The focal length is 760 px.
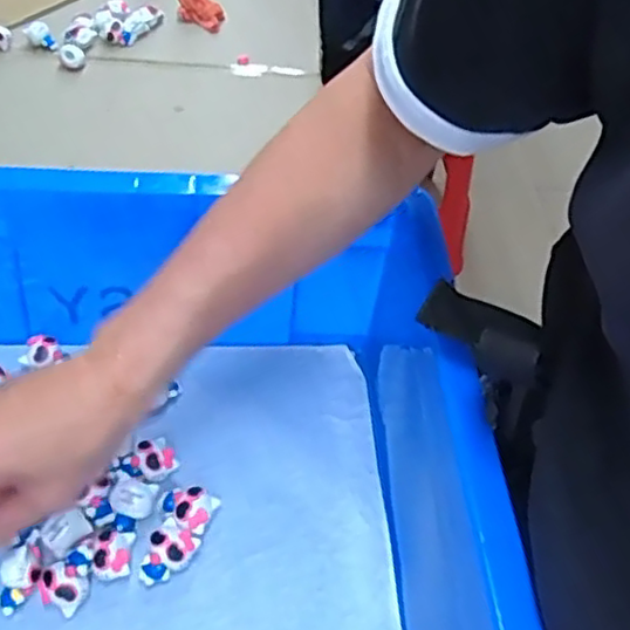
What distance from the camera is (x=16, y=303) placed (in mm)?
543

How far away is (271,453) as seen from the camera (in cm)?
49.7

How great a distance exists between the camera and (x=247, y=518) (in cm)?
46.7

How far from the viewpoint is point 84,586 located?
0.421 meters

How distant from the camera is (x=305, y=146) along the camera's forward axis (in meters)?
0.390

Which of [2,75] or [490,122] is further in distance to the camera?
[2,75]

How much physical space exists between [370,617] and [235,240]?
0.227 m

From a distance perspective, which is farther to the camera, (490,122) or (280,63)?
(280,63)

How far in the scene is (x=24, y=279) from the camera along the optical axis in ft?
1.793

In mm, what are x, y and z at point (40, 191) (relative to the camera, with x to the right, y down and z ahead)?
(-159, -73, 436)

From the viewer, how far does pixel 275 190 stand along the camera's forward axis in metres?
0.384

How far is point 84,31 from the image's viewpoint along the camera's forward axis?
789 mm

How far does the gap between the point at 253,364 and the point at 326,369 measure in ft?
0.170

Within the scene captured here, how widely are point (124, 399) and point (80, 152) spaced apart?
0.441m

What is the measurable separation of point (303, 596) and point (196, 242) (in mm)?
213

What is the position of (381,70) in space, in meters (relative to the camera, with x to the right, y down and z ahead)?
(0.028, -0.106, 0.324)

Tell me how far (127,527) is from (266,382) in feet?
0.450

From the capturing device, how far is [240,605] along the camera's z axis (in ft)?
1.434

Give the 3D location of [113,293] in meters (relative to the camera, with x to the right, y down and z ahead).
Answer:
(-0.133, -0.016, 0.501)

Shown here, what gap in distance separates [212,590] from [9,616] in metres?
0.109
